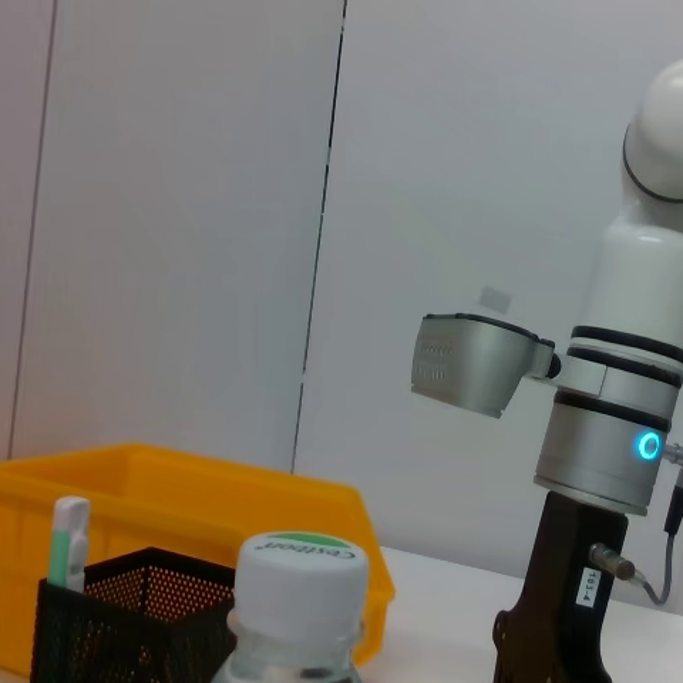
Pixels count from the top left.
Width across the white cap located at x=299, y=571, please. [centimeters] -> Close to 3.1 cm.
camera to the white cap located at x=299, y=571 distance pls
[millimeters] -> Roughly 198 mm.
